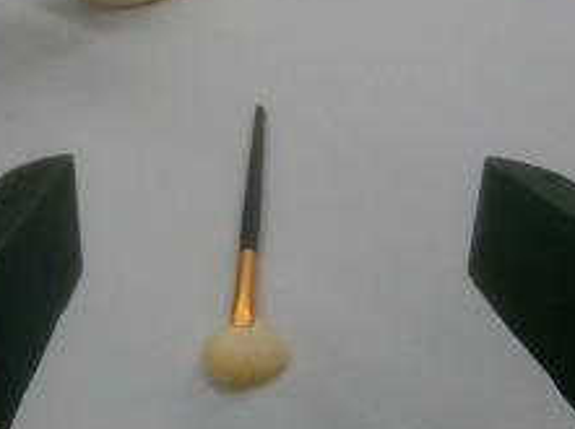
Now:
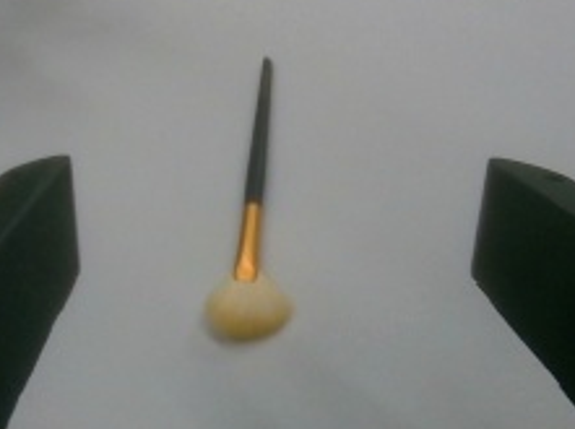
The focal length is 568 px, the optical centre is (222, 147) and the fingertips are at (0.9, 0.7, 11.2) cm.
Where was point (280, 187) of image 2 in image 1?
[275, 230]
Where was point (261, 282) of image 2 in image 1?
[258, 327]
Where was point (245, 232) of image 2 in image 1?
[241, 278]
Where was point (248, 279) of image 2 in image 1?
[245, 325]
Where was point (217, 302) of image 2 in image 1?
[214, 349]
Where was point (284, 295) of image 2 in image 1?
[282, 340]
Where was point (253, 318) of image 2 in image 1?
[251, 366]
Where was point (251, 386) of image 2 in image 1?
out of view
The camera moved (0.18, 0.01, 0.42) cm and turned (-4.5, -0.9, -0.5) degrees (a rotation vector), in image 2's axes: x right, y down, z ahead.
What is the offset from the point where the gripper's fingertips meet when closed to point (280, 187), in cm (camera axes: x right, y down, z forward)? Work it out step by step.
In image 1: (275, 230)
Lens distortion: small
Corrected for the turn = (275, 230) rotated by (4.5, 0.9, 0.5) degrees = (283, 185)
Shift in x = 283 - 280 = 3 px, too small to triangulate
Depth by eye: about 24.3 cm
Right of the camera = (x - centre x) * depth / focal length = (280 - 222) * 24.3 / 568 = 2.5 cm
Down from the camera = (y - centre y) * depth / focal length = (187 - 147) * 24.3 / 568 = 1.7 cm
From the fingertips = (right, down, depth) - fingertips = (2.5, 1.7, 24.3) - (0.9, 0.7, 11.2) = (1.6, 1.0, 13.1) cm
Between the fingers? no
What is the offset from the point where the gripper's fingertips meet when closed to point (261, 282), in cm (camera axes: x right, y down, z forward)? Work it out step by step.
In image 1: (258, 327)
Lens distortion: small
Corrected for the turn = (258, 327) rotated by (4.5, 0.9, 0.5) degrees = (265, 280)
Shift in x = 265 - 261 = 4 px, too small to triangulate
Depth by eye: about 20.2 cm
Right of the camera = (x - centre x) * depth / focal length = (261 - 222) * 20.2 / 568 = 1.4 cm
Down from the camera = (y - centre y) * depth / focal length = (282 - 147) * 20.2 / 568 = 4.8 cm
From the fingertips = (right, down, depth) - fingertips = (1.4, 4.8, 20.2) - (0.9, 0.7, 11.2) = (0.5, 4.1, 9.0) cm
Between the fingers? no
